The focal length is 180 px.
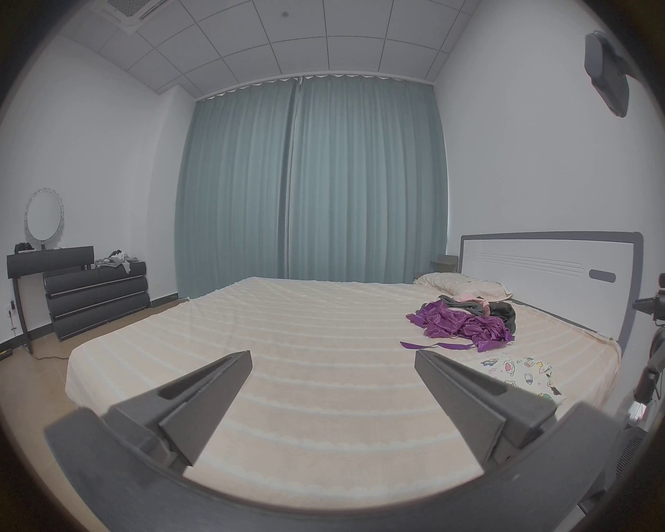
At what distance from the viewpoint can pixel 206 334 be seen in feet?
1.745

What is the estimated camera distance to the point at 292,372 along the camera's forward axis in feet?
1.331

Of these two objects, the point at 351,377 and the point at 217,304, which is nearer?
the point at 351,377

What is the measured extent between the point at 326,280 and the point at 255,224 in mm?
969

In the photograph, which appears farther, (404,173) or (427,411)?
(404,173)

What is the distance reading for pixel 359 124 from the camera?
5.433 feet

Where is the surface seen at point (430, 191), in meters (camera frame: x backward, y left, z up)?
(-1.724, -1.081, 0.821)

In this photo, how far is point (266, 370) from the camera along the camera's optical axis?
1.322ft

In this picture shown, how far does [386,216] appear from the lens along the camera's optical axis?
1.765 m

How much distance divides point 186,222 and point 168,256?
50.1 cm

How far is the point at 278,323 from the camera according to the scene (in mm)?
688

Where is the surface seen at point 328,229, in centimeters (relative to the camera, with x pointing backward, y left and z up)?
(-180.9, 3.6, 37.7)

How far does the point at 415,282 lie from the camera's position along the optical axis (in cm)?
160.6

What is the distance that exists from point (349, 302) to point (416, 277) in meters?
1.226

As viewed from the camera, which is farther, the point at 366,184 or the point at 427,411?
the point at 366,184

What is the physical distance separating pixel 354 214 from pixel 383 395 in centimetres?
166.2

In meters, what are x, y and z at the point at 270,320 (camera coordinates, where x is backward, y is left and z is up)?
(-0.705, 0.254, -0.227)

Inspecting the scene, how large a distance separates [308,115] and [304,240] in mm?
1455

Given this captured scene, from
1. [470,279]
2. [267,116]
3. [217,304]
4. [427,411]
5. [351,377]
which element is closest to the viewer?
[427,411]

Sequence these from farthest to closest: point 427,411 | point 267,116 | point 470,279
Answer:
point 267,116, point 470,279, point 427,411

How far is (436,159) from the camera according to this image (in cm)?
166.5

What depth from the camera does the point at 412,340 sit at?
1.845 feet

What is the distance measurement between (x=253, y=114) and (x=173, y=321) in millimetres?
2381
